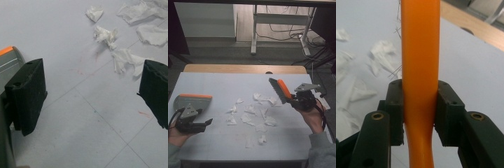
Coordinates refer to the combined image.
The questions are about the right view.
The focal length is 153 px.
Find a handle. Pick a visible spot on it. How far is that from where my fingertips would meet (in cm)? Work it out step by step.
Where the fingertips would meet: at (416, 92), depth ≈ 11.2 cm
Handle: at (420, 52), depth ≈ 8.3 cm
Forward = object depth − fingertip depth = 8.3 − 11.2 = -2.9 cm
Right of the fingertips ≈ 0.0 cm
Down from the fingertips ≈ -2.3 cm
Total distance = √(forward² + right² + down²) = √((-2.9)² + 0.0² + (-2.3)²) = 3.7 cm
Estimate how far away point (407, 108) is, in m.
0.09
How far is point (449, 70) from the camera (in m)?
0.28
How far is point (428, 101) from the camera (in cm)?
8.9
